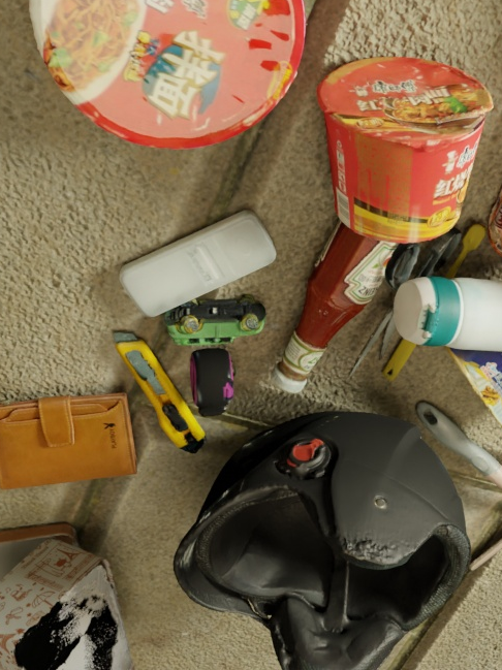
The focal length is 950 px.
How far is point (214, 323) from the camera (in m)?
0.851
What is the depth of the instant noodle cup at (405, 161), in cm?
77.4
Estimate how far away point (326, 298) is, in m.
0.841
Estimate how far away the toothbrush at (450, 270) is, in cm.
92.0
